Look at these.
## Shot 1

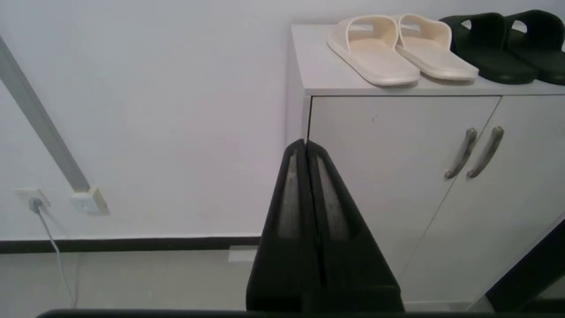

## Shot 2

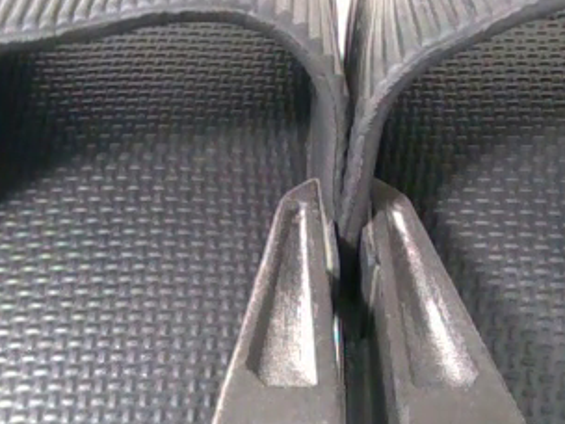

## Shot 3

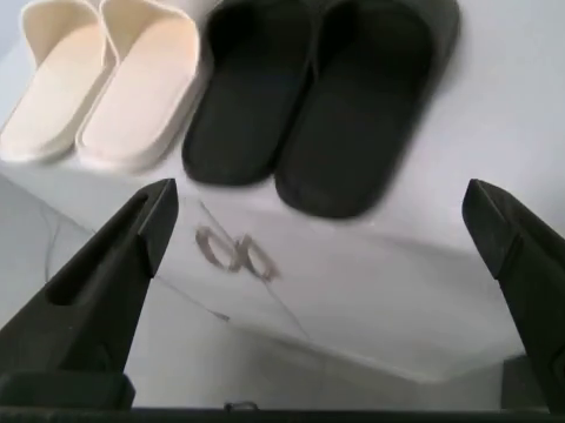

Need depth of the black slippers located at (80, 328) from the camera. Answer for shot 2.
The estimated depth of the black slippers located at (80, 328) from the camera is 4.7 in.
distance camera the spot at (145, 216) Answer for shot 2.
Judging by eye, the spot at (145, 216) is 5.2 in from the camera.
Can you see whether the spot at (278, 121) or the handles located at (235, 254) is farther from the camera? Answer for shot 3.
Comparing how far the spot at (278, 121) and the handles located at (235, 254) are from the camera, the farther is the handles located at (235, 254).
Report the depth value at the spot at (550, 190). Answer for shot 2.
The distance from the camera to the spot at (550, 190) is 5.1 in.
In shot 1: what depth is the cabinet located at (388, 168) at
The camera sees the cabinet located at (388, 168) at a depth of 17.8 in.
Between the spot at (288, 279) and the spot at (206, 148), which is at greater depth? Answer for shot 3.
Measured from the camera, the farther of the spot at (288, 279) and the spot at (206, 148) is the spot at (288, 279).
